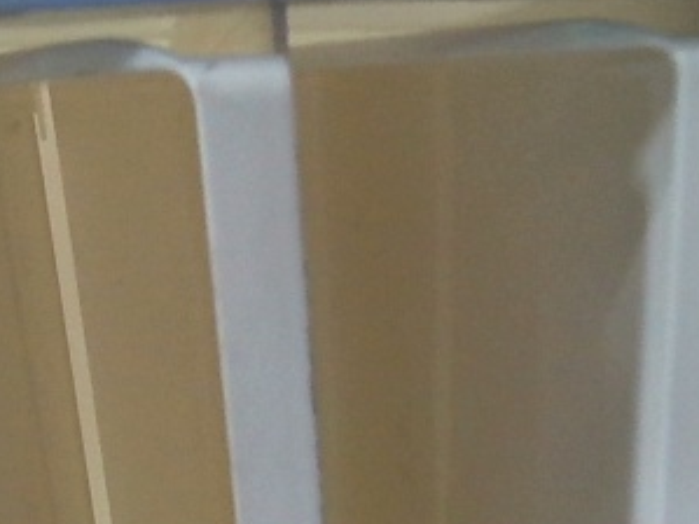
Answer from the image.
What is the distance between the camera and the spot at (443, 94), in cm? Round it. 21 centimeters
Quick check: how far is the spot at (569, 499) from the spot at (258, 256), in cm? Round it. 9 centimeters
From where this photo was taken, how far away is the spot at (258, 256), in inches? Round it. 4 inches
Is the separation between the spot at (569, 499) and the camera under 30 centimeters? yes
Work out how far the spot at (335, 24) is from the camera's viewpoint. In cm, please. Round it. 12 centimeters
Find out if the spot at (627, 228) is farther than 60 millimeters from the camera yes
